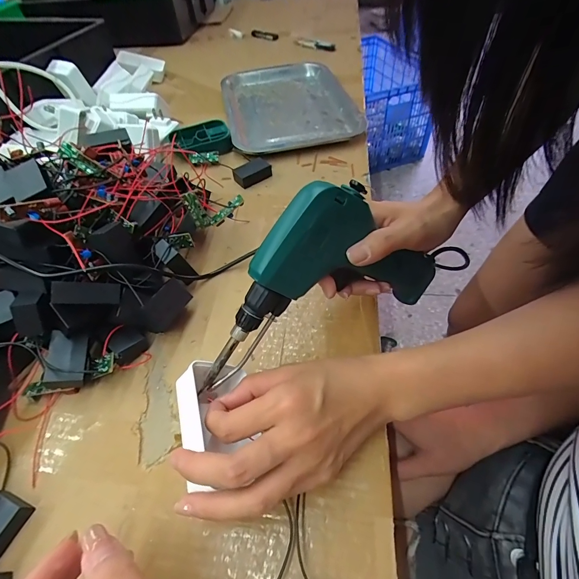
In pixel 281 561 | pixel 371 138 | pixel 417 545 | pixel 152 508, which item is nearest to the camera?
pixel 281 561

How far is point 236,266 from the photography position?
368mm

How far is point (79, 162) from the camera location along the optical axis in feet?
1.121

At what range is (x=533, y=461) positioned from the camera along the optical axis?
325 mm

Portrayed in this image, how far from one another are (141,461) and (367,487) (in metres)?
0.172

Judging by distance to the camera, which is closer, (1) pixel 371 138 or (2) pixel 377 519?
(2) pixel 377 519

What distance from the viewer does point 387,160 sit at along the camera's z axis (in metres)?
1.836

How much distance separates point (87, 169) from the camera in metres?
0.343

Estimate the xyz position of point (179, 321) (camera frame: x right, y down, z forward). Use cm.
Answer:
(-11.1, 3.3, 33.8)

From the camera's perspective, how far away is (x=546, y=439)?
325 mm

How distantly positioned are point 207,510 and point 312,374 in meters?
0.099

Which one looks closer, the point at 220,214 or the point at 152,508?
the point at 152,508

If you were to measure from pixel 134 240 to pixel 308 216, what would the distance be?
20.5cm

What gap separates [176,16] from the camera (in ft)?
2.765

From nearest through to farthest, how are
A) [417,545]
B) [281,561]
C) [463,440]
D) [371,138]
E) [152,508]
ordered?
[281,561] < [152,508] < [463,440] < [417,545] < [371,138]

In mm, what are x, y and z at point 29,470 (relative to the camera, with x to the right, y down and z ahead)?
(-203, 141, 260)

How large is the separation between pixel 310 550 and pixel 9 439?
25.1 cm

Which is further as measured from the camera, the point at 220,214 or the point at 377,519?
the point at 220,214

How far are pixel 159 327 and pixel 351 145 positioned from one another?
390 millimetres

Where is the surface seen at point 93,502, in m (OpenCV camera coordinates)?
(-0.142, 0.154, 0.242)

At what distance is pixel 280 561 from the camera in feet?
0.706

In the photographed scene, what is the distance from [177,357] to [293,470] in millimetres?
163

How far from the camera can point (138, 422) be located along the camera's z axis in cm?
27.7
